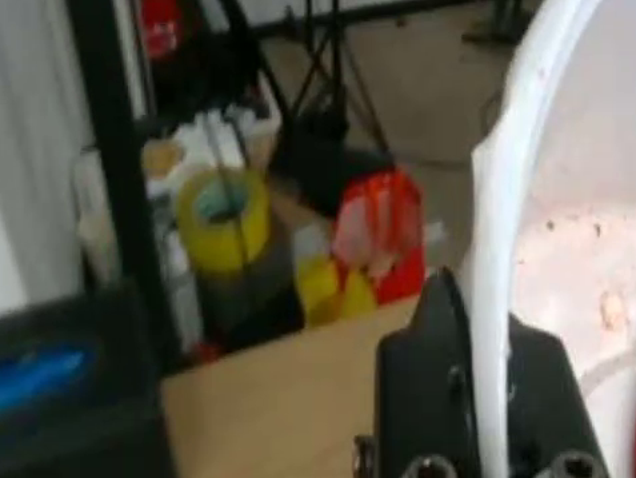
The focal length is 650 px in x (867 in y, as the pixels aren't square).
Q1. Which would the camera see as farther away: the spot at x=410, y=215 or the spot at x=491, y=369?
A1. spot at x=410, y=215

Q2. Between the spot at x=252, y=439 and the spot at x=443, y=114, what's closest to the camera?
A2. spot at x=252, y=439

Q3. What is the depth value of the spot at x=107, y=405, in m? A rough figure will do.
A3. 0.50

